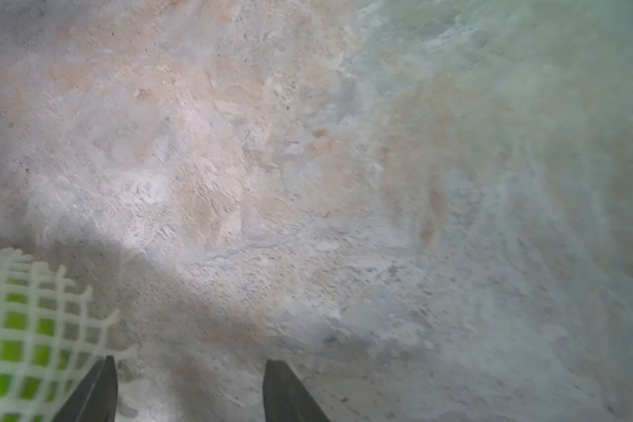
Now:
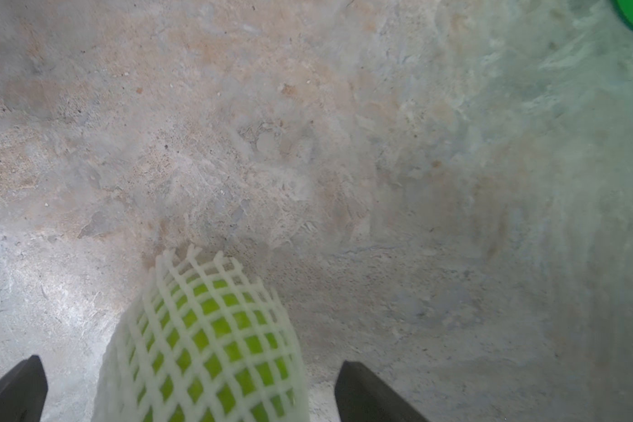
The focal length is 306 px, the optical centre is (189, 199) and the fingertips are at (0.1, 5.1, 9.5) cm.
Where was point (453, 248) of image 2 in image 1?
[364, 237]
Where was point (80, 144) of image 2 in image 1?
out of view
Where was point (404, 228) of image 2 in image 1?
[287, 218]
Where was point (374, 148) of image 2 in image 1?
[239, 131]
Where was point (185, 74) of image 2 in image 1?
[50, 102]
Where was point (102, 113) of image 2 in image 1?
out of view
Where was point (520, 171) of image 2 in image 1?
[444, 120]
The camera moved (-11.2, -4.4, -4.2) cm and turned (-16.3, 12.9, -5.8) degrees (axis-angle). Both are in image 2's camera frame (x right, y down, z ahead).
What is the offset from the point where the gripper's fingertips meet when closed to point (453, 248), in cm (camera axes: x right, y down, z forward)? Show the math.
In image 1: (364, 237)
Lens distortion: small
With the camera's turn undone = (364, 237) rotated by (16.3, -12.9, 5.8) degrees = (281, 162)
Shift in x = 281 - 453 = -172 px
Pixels from centre = 281 - 189 = 92 px
Depth = (focal length · move right - pixels from centre · move ahead) / shift = (306 · (-11.2) - 92 · (-4.2)) / (-172) = (-3427.2 - (-386.4)) / (-172) = -3040.8 / (-172) = 17.7 cm
Right of the camera ≈ 15.4 cm
Down from the camera ≈ 2.6 cm
Offset = (right, down, depth) - fingertips = (15.4, 2.6, 17.7) - (0.1, 5.1, 9.5) = (15.3, -2.5, 8.2) cm
Between the fingers? no
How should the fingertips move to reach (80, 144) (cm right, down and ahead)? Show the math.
In image 1: out of view, so can't triangulate
Depth ≈ 18.2 cm
Right of the camera ≈ -6.5 cm
Down from the camera ≈ -3.1 cm
Offset = (right, down, depth) - fingertips = (-6.5, -3.1, 18.2) - (0.1, 5.1, 9.5) = (-6.6, -8.2, 8.7) cm
Between the fingers? no
